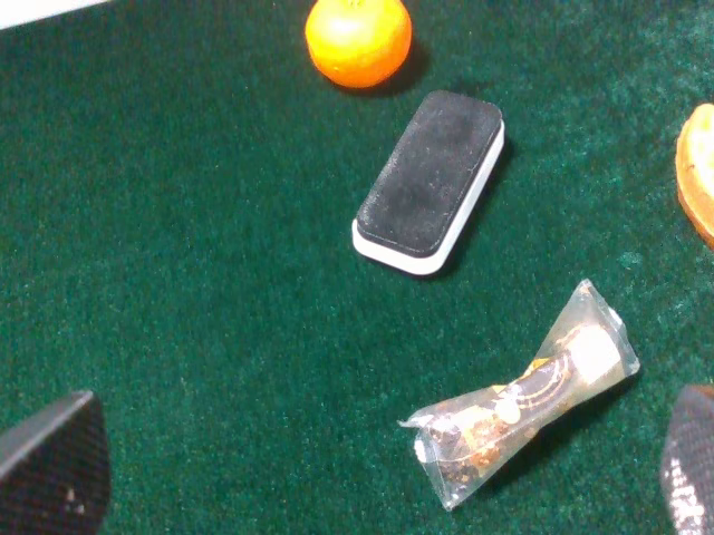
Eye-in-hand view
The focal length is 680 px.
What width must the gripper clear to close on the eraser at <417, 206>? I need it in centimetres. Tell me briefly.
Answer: 6.1cm, roughly.
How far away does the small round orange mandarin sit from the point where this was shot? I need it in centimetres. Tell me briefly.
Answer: 46.7cm or so.
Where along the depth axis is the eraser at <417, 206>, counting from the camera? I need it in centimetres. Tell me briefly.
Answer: 40.9cm or so.
